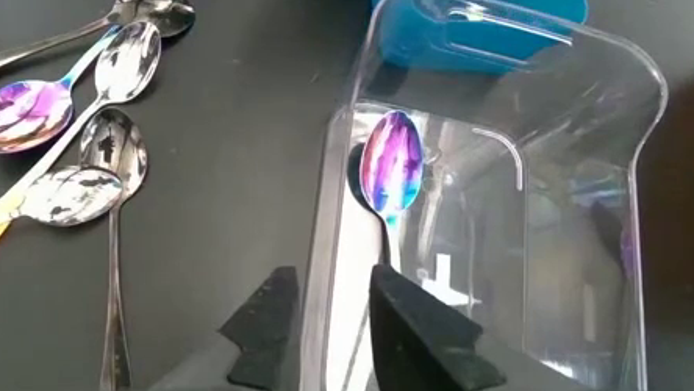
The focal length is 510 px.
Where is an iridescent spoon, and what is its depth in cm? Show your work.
Position in the image: (389, 161)
Edge pixels: (360, 181), (416, 195)
Span in pixels = √((416 - 360)² + (195 - 181)²) = 58 px
Real span ≈ 3.7 cm
Distance from the camera = focal length · real span / span in pixels = 510 · 3.7 / 58 = 32.5 cm
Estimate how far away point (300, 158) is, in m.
0.331
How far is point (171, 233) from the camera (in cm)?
30.2
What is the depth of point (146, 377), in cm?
27.9
